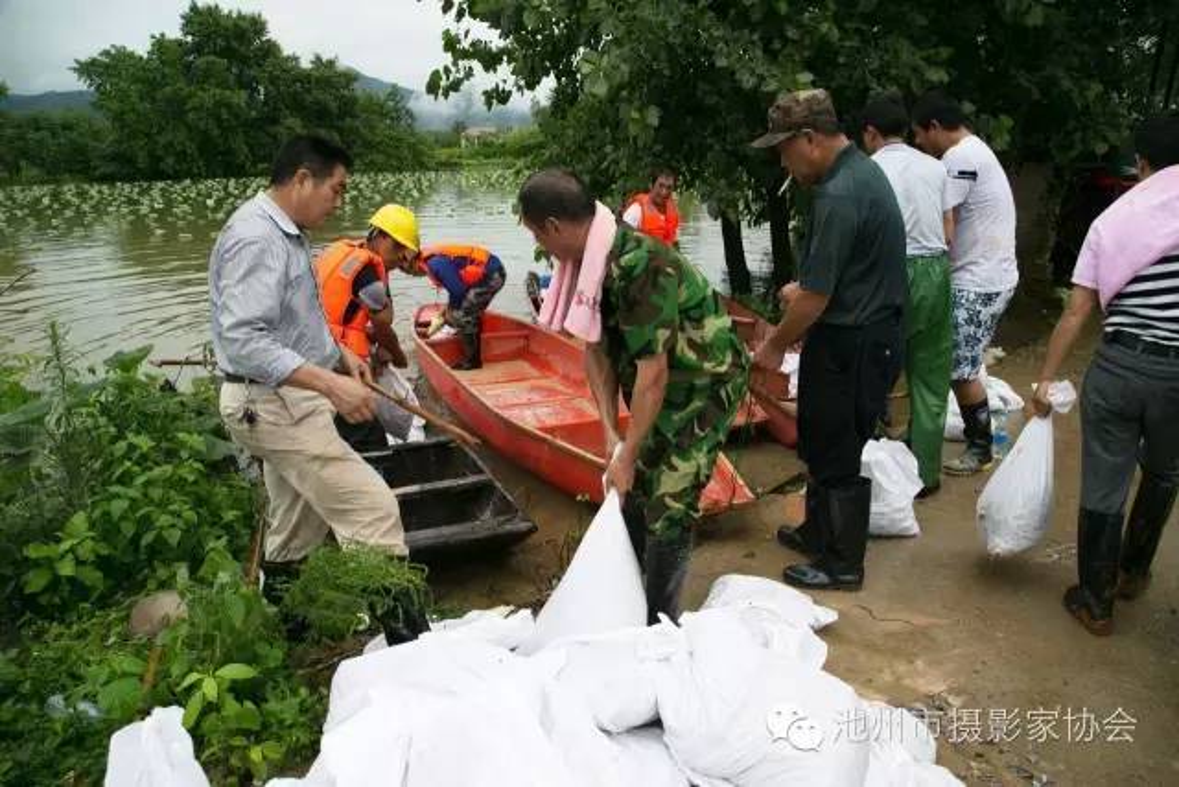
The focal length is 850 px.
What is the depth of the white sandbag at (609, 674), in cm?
221.3
